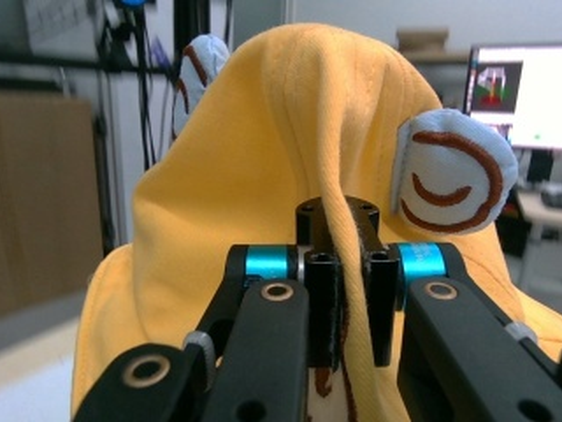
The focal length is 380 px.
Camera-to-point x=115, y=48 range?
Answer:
1.06 m
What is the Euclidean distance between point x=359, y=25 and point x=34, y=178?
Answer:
2.76 m
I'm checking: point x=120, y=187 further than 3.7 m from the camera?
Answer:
nope
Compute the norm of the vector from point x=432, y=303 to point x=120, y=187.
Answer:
1.85 m
